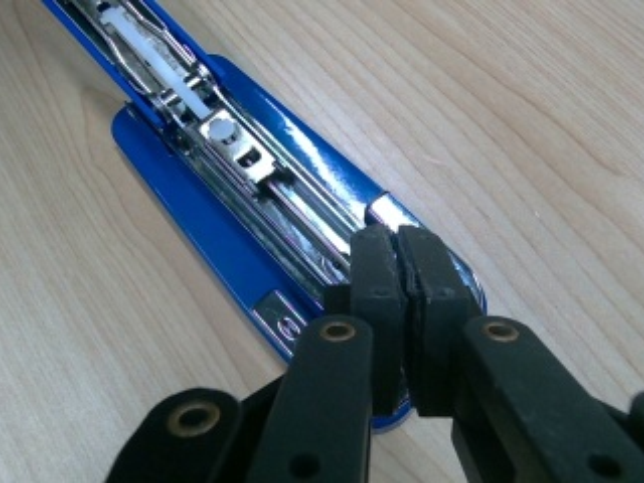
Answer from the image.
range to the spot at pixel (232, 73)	6 inches
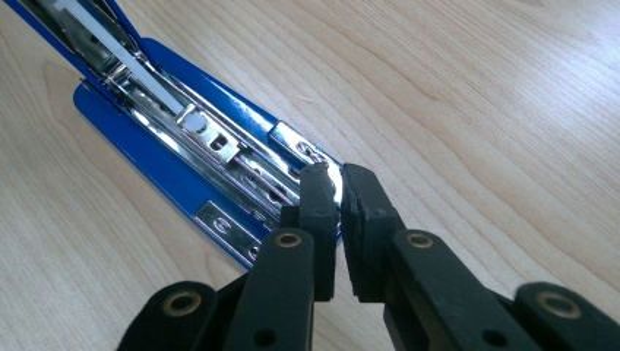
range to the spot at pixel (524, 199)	6 inches
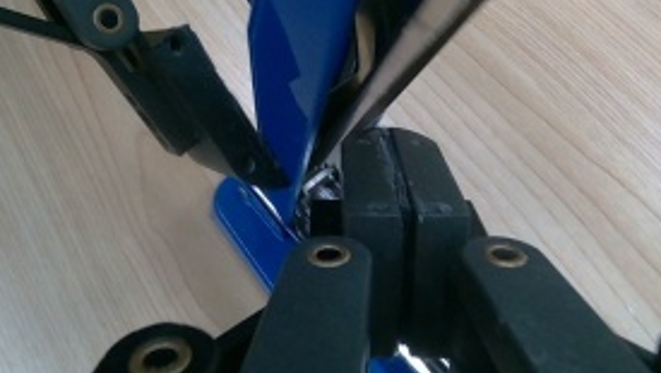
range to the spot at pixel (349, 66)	3 inches
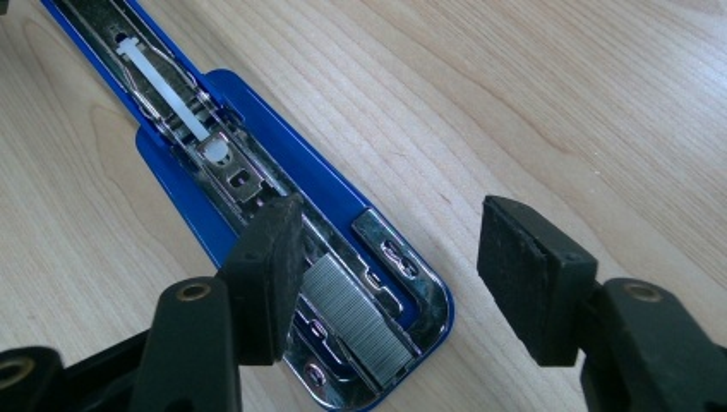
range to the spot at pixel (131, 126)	6 inches
